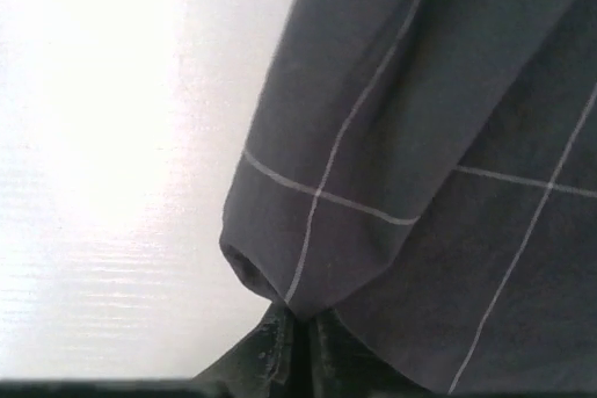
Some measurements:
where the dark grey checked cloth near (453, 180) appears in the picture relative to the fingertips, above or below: above
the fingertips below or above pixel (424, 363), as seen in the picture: above
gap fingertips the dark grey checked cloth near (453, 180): 2.4in
